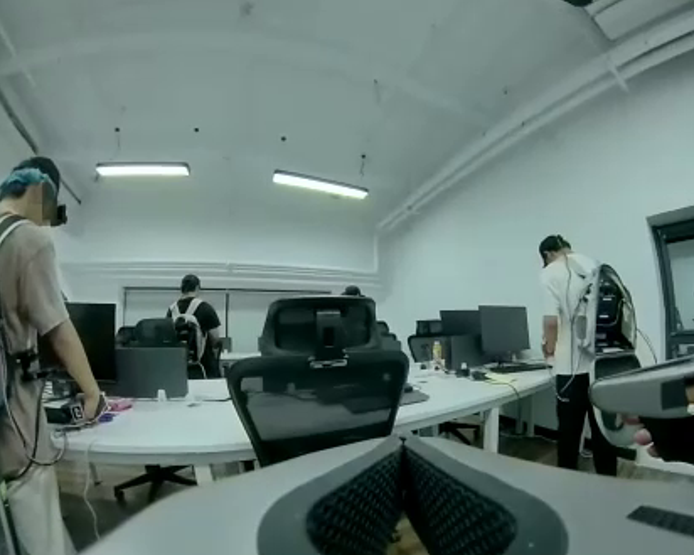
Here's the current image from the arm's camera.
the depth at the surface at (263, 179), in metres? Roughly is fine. 3.90
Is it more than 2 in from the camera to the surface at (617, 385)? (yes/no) Yes
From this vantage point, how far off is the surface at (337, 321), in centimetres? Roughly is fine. 61
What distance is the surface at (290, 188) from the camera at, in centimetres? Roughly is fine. 423
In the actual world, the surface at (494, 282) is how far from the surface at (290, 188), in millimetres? 3444
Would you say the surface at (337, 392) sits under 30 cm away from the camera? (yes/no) No
